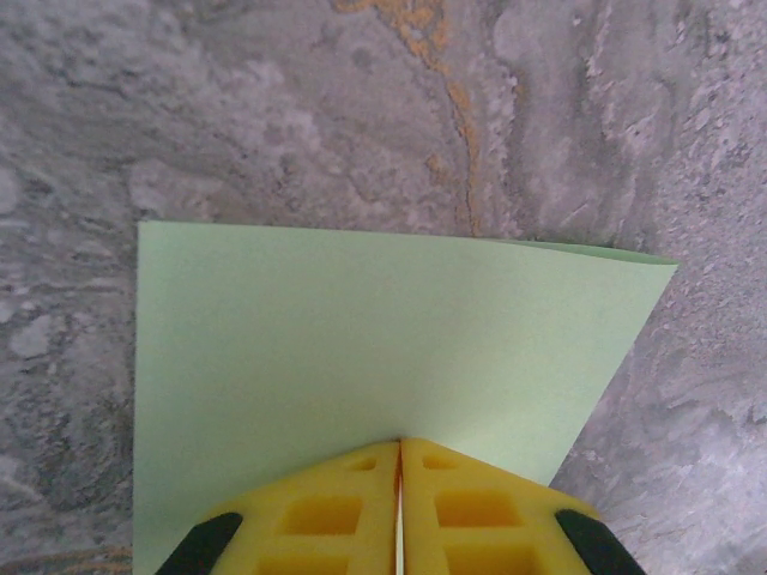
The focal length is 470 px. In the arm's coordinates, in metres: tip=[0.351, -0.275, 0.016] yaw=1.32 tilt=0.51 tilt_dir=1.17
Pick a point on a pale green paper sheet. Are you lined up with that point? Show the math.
Pale green paper sheet: pixel (296, 347)
Going straight down, the gripper lands at: (395, 463)
Gap right in the picture ≈ -0.016 m
Gap up in the picture ≈ 0.035 m
Picture right, in the arm's axes = (cos(yaw), sin(yaw)) = (cos(1.32), sin(1.32)) = (0.248, 0.969)
Picture up, in the arm's axes = (-sin(yaw), cos(yaw)) = (-0.969, 0.248)
Move = gap right * picture right + gap up * picture up = -0.016 * (0.248, 0.969) + 0.035 * (-0.969, 0.248) = (-0.038, -0.007) m
Target = tip + move = (0.351, -0.275) + (-0.038, -0.007) = (0.313, -0.282) m
Distance to move = sqrt((-0.038)^2 + (-0.007)^2) = 0.039 m
Lined up (within 0.02 m)? 0.039 >= 0.02, so no
